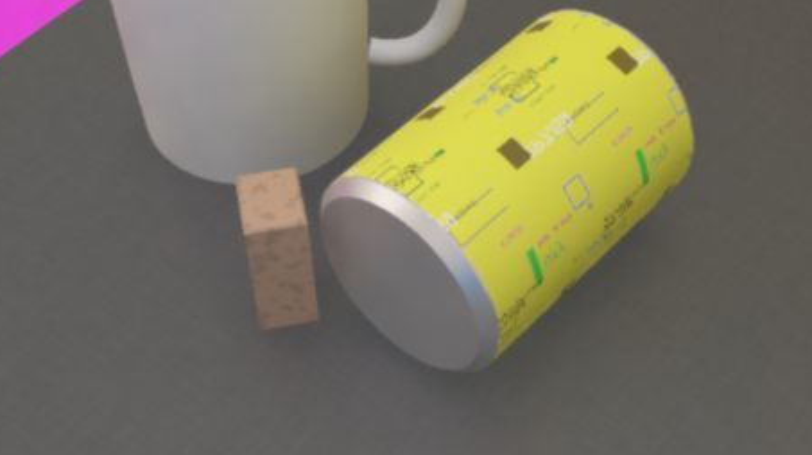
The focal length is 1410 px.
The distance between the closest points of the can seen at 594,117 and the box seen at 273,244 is 0.4 centimeters.
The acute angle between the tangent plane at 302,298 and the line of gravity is 0 degrees.
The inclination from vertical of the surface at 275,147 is 2 degrees.
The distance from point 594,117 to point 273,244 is 10.7 centimeters.
